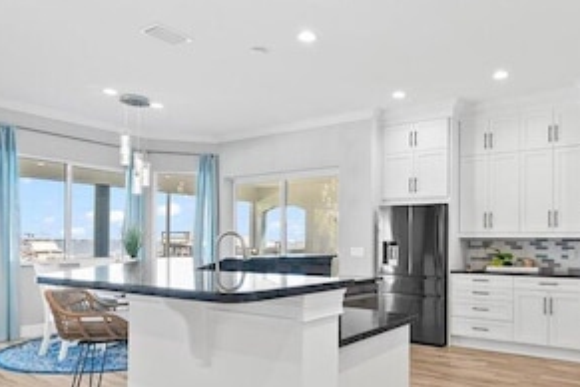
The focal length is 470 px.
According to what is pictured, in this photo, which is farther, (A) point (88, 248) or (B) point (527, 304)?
(A) point (88, 248)

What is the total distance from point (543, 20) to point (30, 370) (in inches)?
204

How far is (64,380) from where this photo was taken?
4216 millimetres

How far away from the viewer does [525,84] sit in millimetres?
4662

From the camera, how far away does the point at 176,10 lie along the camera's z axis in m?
3.65

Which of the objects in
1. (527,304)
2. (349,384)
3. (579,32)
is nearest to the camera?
(349,384)

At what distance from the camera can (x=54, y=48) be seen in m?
4.55

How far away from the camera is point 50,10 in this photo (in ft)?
12.6

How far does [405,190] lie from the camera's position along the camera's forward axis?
558 centimetres

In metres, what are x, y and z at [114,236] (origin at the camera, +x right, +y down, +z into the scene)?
(-2.37, 0.70, 7.15)

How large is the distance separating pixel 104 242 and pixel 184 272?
5.56 meters

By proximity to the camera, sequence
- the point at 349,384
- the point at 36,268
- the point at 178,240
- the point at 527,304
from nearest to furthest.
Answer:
the point at 349,384, the point at 527,304, the point at 36,268, the point at 178,240

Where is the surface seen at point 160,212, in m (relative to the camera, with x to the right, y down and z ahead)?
(-1.86, 0.38, 7.63)

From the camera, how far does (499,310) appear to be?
461 cm

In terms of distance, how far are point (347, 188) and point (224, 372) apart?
473 centimetres

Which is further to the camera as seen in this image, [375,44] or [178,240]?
[178,240]

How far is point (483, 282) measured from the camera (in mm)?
4772

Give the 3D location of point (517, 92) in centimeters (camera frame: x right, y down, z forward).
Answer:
(252, -107, 491)

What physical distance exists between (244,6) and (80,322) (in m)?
2.28

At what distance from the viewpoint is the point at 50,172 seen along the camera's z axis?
6.87 meters

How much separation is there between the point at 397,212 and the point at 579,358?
8.42 ft

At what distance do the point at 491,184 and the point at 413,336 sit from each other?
6.49ft

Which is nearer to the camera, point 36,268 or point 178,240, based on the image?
point 36,268
